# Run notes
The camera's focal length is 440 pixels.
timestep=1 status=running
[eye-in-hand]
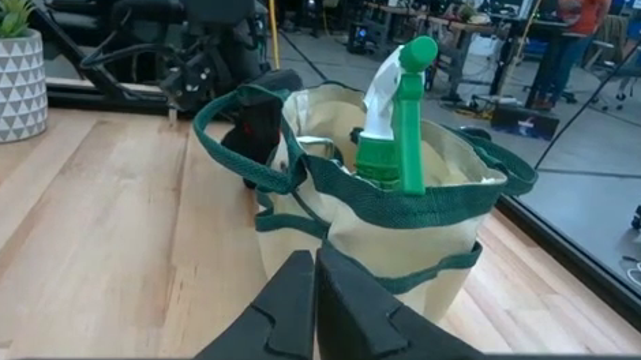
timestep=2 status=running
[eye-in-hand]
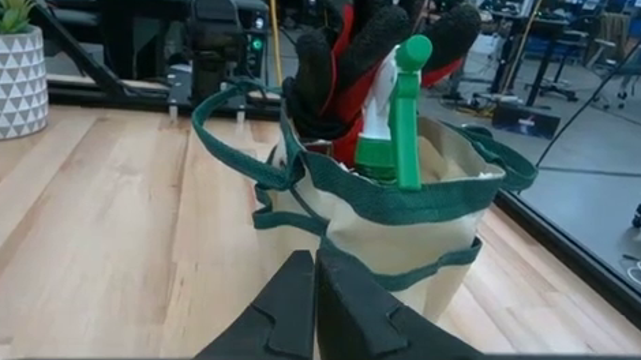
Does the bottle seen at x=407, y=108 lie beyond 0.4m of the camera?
no
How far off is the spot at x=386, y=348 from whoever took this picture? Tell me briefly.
Roughly 0.062m.
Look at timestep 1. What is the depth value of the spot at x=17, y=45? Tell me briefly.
0.484m, roughly.
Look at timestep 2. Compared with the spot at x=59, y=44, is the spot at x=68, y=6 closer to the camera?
no
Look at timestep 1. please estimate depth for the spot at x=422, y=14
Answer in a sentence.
That's 5.512m.
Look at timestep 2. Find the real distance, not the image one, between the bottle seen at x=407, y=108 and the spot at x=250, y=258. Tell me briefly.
0.216m or so.
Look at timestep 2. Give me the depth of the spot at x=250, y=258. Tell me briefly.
Depth: 0.385m.
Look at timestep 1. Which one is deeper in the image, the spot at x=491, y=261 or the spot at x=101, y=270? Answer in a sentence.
It would be the spot at x=491, y=261.
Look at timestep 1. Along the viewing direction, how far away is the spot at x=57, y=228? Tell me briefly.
Depth: 0.376m.
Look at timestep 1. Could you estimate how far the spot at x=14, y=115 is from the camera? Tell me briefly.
Around 0.508m.
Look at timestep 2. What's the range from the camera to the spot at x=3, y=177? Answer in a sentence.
I'd estimate 0.431m.
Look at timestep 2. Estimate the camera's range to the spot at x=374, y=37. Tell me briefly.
About 0.244m from the camera.
